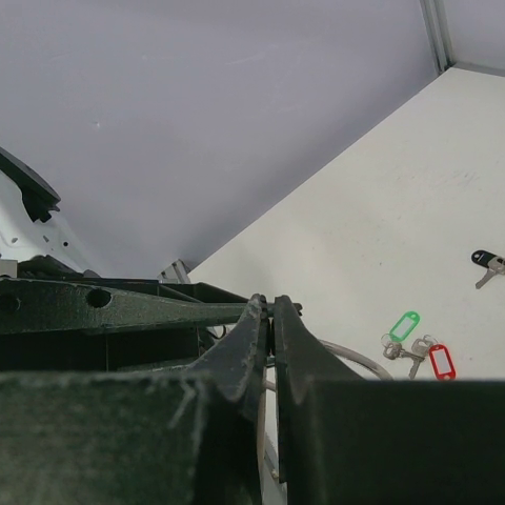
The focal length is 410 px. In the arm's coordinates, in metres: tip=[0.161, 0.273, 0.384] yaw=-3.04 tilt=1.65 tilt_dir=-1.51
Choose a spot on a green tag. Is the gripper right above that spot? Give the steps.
Green tag: pixel (408, 320)
Going straight down, the gripper lands: below the picture
Offset right in the picture ≈ 0.009 m
Offset up in the picture ≈ 0.222 m
Picture right, in the arm's axes = (cos(yaw), sin(yaw)) = (cos(-3.04), sin(-3.04)) = (-0.995, -0.101)
Picture up, in the arm's axes = (-sin(yaw), cos(yaw)) = (0.101, -0.995)
Move = offset right × picture right + offset up × picture up = 0.009 × (-0.995, -0.101) + 0.222 × (0.101, -0.995) = (0.013, -0.222) m
New position = tip + move = (0.161, 0.273) + (0.013, -0.222) = (0.174, 0.051) m
Length of the move = √(0.013² + (-0.222)²) = 0.222 m
Lined up (within 0.02 m)? 0.222 ≥ 0.02, so no
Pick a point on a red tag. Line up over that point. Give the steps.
Red tag: pixel (444, 368)
Going straight down, the gripper lands: below the picture
Offset right in the picture ≈ 0.033 m
Offset up in the picture ≈ 0.145 m
Picture right, in the arm's axes = (cos(yaw), sin(yaw)) = (cos(-3.04), sin(-3.04)) = (-0.995, -0.101)
Picture up, in the arm's axes = (-sin(yaw), cos(yaw)) = (0.101, -0.995)
Move = offset right × picture right + offset up × picture up = 0.033 × (-0.995, -0.101) + 0.145 × (0.101, -0.995) = (-0.018, -0.148) m
New position = tip + move = (0.161, 0.273) + (-0.018, -0.148) = (0.143, 0.125) m
Length of the move = √((-0.018)² + (-0.148)²) = 0.149 m
Lined up to begin with (within 0.02 m)? 0.149 ≥ 0.02, so no
